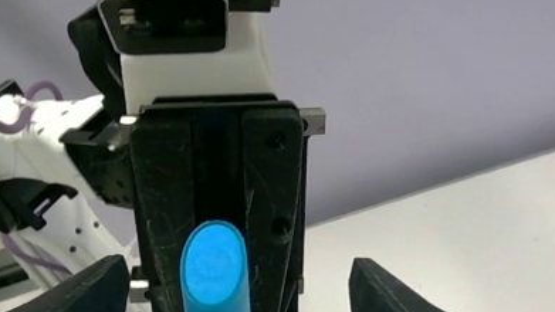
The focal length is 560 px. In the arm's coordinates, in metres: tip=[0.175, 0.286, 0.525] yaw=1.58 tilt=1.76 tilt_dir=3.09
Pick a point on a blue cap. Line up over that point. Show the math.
Blue cap: at (215, 261)
Where the gripper would land: below the picture
Gap right in the picture ≈ 0.000 m
Gap up in the picture ≈ -0.014 m (as if seen from straight overhead; perspective puts the point's pixel above the landing spot)
Picture right, in the arm's axes = (cos(yaw), sin(yaw)) = (cos(1.58), sin(1.58)) = (-0.009, 1.000)
Picture up, in the arm's axes = (-sin(yaw), cos(yaw)) = (-1.000, -0.009)
Move = gap right × picture right + gap up × picture up = 0.000 × (-0.009, 1.000) + (-0.014) × (-1.000, -0.009) = (0.014, 0.000) m
Goal = tip + move = (0.175, 0.286) + (0.014, 0.000) = (0.189, 0.286) m
Length of the move = √(0.014² + 0.000²) = 0.014 m
Lined up already (within 0.02 m)? 0.014 < 0.02, so yes
